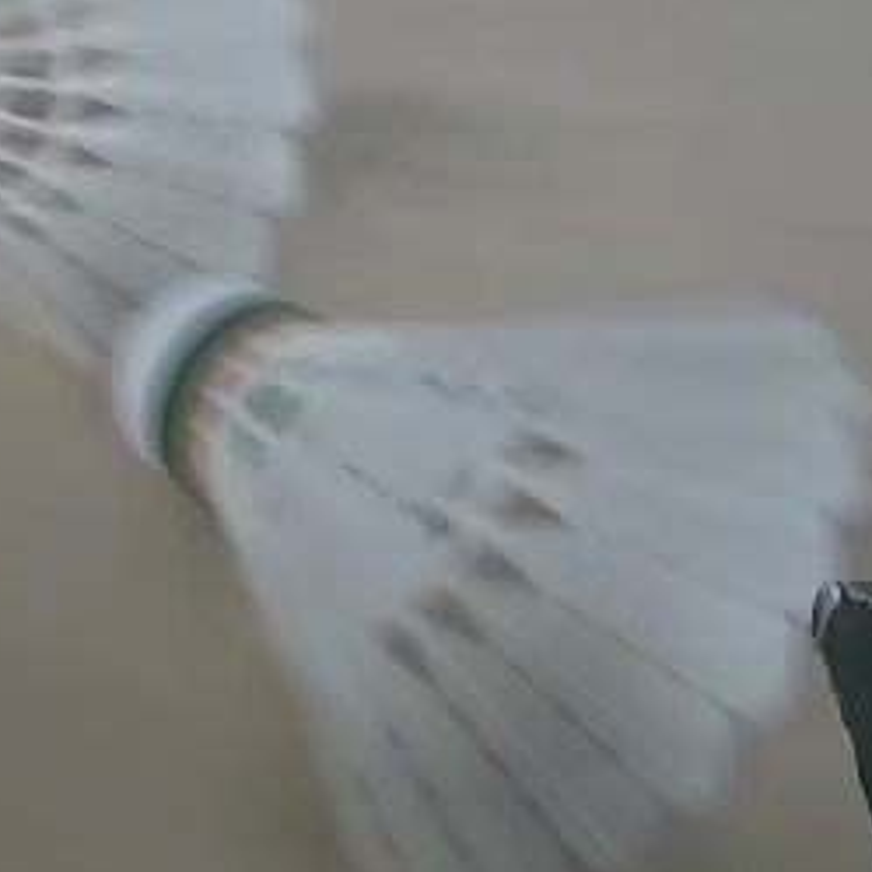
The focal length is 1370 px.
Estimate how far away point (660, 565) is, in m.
0.121
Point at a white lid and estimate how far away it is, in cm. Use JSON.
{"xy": [173, 323], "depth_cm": 16.3}
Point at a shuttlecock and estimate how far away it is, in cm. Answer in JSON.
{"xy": [78, 85], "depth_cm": 18.8}
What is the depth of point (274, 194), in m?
0.192
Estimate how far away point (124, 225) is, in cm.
18.8
